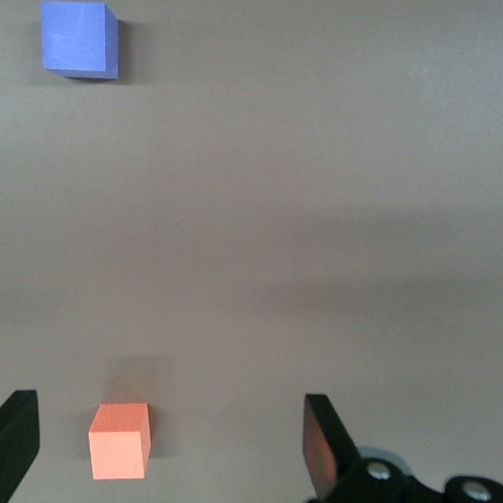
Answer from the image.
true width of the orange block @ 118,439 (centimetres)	7
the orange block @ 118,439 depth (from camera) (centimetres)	51
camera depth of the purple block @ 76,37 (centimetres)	41
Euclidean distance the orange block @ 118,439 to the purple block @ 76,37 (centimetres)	43
